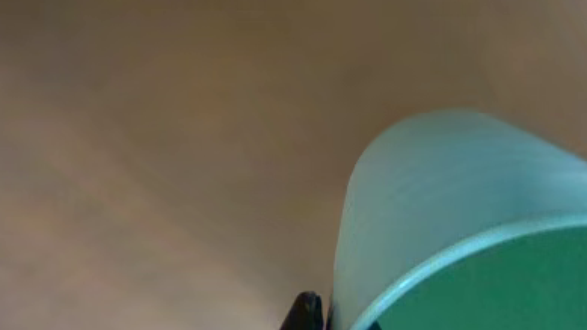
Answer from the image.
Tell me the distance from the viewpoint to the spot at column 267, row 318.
36.2 centimeters or so.
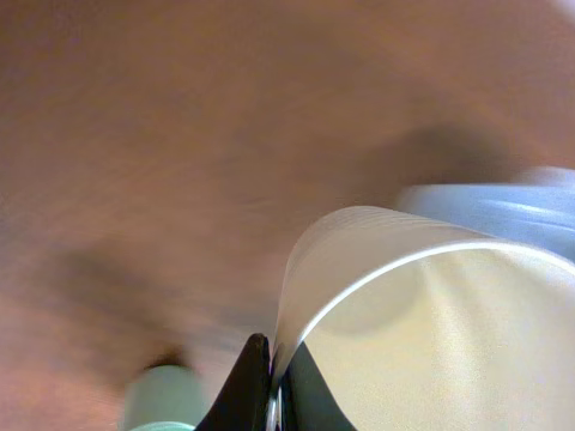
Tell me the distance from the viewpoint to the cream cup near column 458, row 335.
14.5 centimeters or so.
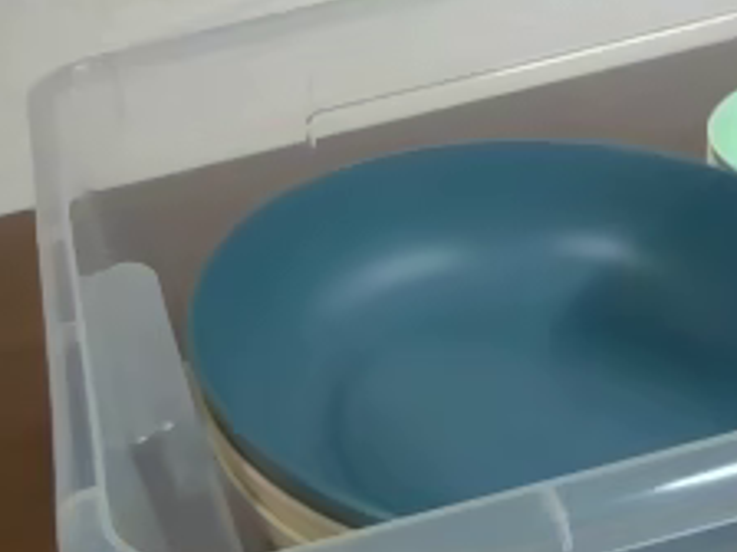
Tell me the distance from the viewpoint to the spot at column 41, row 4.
55.4 centimeters or so.
